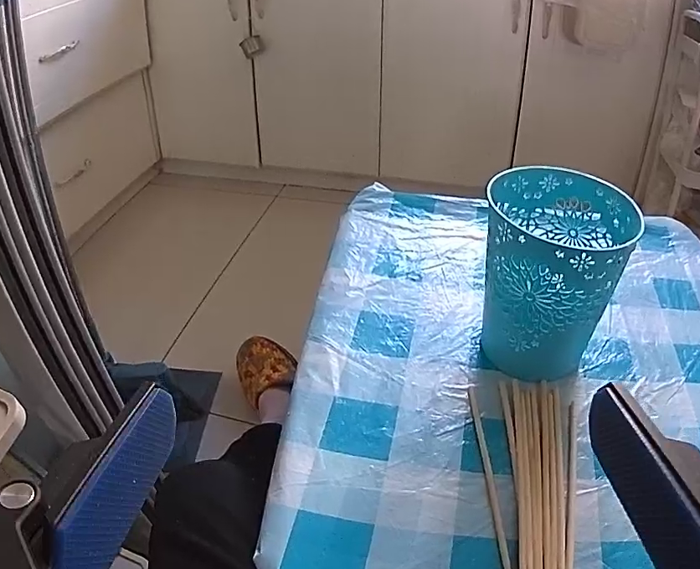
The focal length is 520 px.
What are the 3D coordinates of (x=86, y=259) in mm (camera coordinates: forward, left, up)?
(1309, 738, 58)

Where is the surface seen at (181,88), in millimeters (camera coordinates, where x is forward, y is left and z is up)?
(1421, 518, 582)

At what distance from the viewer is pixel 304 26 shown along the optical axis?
1.227 m

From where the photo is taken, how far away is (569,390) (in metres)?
0.433

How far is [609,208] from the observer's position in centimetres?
41.0

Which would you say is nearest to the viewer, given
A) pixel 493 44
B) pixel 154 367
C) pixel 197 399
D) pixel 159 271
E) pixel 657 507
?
pixel 657 507

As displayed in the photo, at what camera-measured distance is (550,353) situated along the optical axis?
41.4 centimetres

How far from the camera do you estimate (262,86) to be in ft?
4.481

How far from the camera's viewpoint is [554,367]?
1.401ft

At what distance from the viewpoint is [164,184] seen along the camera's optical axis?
5.252ft

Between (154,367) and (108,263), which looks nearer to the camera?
(154,367)

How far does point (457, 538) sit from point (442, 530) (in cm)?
1.2

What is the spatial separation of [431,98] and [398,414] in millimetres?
1055

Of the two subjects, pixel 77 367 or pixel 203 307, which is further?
pixel 203 307

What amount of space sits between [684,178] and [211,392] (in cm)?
111.4

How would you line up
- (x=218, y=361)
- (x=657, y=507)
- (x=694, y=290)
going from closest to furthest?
(x=657, y=507)
(x=694, y=290)
(x=218, y=361)

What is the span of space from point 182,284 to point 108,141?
1.639 ft

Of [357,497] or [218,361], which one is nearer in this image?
[357,497]

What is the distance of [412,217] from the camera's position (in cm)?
64.9

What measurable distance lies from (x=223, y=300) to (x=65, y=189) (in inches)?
21.05

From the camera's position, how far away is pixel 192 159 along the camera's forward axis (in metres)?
1.586

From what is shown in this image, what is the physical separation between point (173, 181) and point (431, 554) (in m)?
1.543

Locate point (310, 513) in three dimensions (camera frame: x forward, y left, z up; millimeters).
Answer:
(347, 30, -166)
